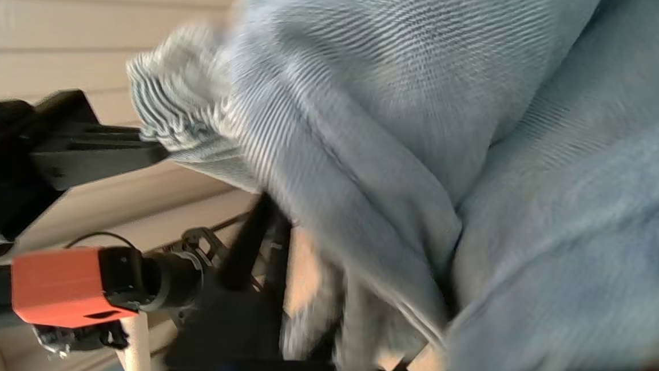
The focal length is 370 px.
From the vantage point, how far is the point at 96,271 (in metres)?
0.475

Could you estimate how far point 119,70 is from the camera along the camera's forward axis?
3.696 ft

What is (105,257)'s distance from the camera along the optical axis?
0.487 m

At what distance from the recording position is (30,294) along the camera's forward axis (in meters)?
0.432

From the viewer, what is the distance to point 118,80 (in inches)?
45.12

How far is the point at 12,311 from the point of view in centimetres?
42.0

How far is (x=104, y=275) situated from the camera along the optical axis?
0.479 metres
